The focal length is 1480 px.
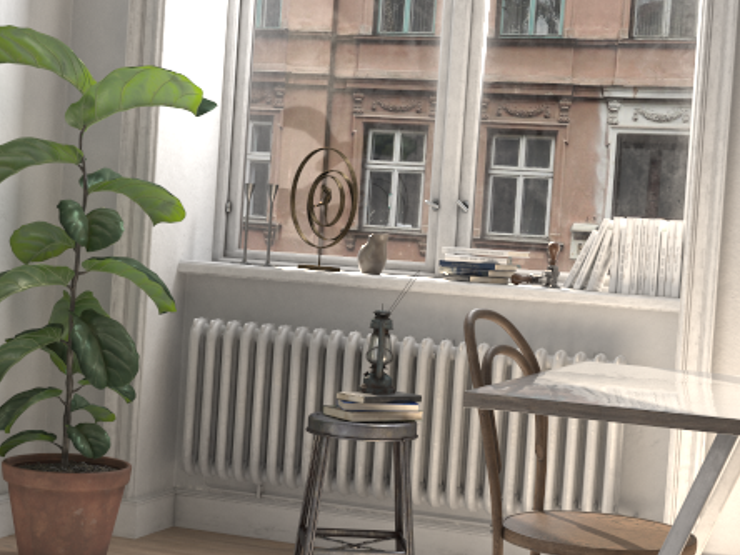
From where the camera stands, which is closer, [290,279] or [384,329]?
[384,329]

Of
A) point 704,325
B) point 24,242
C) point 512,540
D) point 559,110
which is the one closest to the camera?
point 512,540

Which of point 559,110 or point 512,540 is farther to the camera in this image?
point 559,110

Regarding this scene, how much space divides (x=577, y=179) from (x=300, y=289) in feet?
3.34

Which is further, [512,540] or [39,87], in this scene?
[39,87]

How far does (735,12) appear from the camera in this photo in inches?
168

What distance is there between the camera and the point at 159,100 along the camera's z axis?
14.7 ft

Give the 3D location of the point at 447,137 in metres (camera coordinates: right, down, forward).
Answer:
(0.27, -0.48, 5.12)

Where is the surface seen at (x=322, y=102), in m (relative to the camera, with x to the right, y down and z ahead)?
(-0.17, -0.63, 5.33)

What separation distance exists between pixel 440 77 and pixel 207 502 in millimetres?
1700

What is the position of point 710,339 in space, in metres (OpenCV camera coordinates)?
(1.00, 0.18, 4.30)

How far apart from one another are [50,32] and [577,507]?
235 centimetres

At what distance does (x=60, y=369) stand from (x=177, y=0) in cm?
131

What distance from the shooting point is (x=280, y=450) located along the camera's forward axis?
16.4ft

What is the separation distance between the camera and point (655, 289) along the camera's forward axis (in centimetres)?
467

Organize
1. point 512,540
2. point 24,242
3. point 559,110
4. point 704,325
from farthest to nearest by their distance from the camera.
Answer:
1. point 559,110
2. point 24,242
3. point 704,325
4. point 512,540

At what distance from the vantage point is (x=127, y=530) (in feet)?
16.4

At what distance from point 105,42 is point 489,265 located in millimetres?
1514

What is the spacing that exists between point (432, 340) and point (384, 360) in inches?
14.3

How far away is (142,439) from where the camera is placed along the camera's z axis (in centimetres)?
504

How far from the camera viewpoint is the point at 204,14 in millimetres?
5238

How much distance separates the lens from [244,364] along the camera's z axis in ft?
16.3

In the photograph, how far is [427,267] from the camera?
517cm
